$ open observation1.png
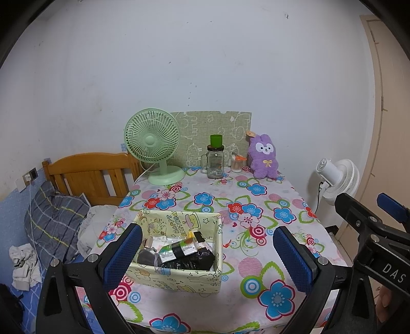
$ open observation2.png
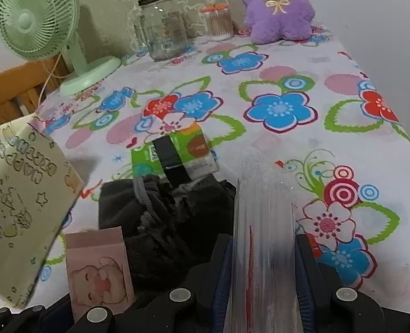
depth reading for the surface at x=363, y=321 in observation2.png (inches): 2.2
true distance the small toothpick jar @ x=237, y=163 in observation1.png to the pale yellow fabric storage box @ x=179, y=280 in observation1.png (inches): 23.3
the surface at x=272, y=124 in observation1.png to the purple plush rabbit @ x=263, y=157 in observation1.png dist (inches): 8.2
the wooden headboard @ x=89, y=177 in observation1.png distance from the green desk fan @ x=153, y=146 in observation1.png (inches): 24.5
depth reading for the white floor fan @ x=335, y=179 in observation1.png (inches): 25.8
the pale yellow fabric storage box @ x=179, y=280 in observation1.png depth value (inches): 8.9
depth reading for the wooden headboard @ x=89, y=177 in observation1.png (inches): 31.6
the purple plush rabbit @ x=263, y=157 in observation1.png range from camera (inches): 26.6
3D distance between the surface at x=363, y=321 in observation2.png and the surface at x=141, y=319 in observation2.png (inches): 2.6
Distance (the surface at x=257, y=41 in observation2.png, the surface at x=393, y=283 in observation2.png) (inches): 18.4
